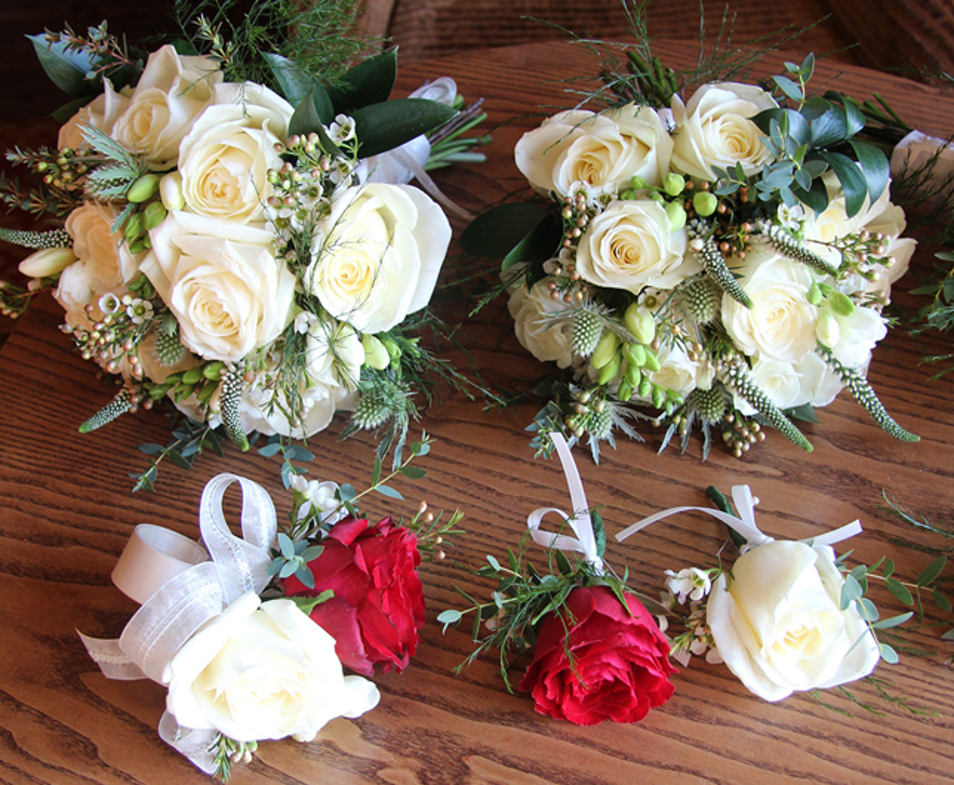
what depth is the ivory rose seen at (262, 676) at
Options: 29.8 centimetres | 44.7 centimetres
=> 44.7 centimetres
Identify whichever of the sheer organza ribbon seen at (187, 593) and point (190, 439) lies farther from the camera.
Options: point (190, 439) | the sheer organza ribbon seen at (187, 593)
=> point (190, 439)
